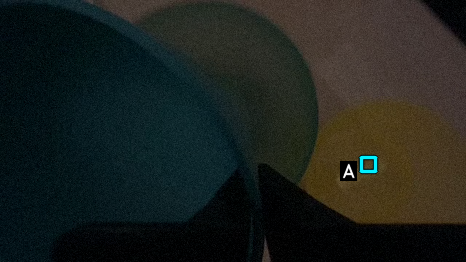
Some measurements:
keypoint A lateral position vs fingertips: 11.4 cm right.
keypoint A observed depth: 21.8 cm.
